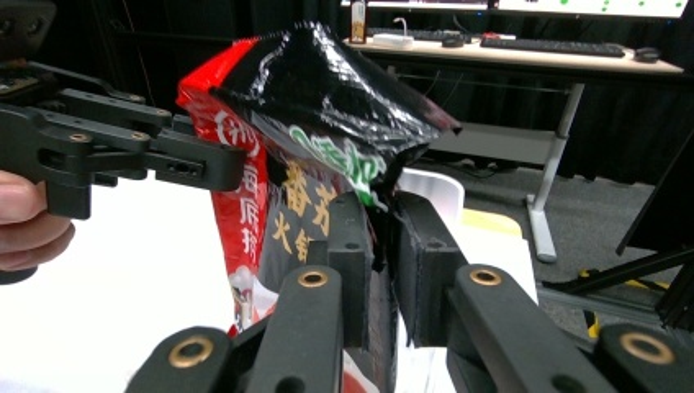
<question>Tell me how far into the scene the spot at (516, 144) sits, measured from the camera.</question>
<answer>From the viewpoint of this photo, the spot at (516, 144) is 1.63 m away.</answer>
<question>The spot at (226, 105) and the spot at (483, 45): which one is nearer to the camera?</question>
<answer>Between the spot at (226, 105) and the spot at (483, 45), the lens is nearest to the spot at (226, 105).</answer>
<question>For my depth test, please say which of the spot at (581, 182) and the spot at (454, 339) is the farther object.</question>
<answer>Checking the spot at (581, 182) against the spot at (454, 339), the farther from the camera turns out to be the spot at (581, 182).</answer>
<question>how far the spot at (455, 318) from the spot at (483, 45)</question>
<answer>The direct distance between the spot at (455, 318) and the spot at (483, 45) works out to 1.40 m.</answer>
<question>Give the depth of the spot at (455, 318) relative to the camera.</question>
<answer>Seen from the camera, the spot at (455, 318) lies at a depth of 0.07 m.</answer>
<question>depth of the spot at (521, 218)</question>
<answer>By my estimate, the spot at (521, 218) is 1.66 m from the camera.</answer>
